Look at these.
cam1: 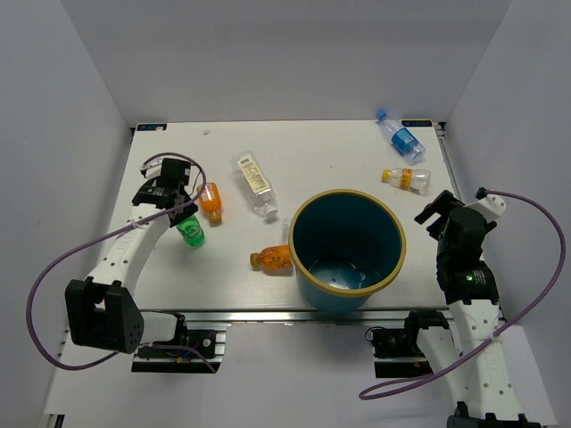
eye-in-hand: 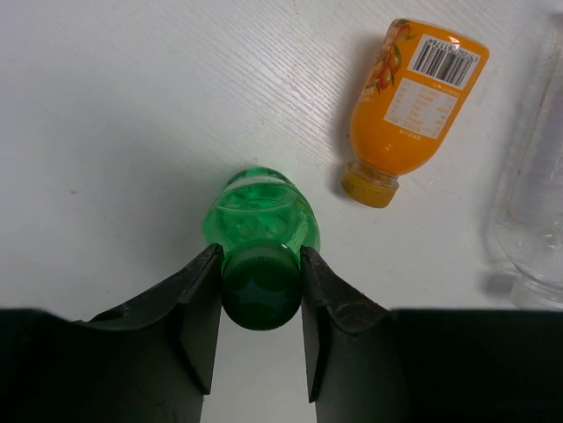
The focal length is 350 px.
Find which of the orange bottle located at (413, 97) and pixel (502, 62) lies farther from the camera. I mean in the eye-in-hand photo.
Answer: Pixel (502, 62), by depth.
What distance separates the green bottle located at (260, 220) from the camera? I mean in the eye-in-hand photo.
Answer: Around 6.2 in.
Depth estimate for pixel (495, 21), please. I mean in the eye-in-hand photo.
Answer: It's about 10.1 in away.
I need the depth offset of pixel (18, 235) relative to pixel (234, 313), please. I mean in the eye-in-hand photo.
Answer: Pixel (18, 235) sits 5.7 in further back.
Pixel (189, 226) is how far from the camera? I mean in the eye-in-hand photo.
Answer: 11.0 in from the camera.
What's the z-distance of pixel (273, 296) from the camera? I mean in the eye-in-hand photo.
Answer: The depth is 4.9 in.
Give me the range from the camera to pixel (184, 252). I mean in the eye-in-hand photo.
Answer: Estimated at 11.1 in.
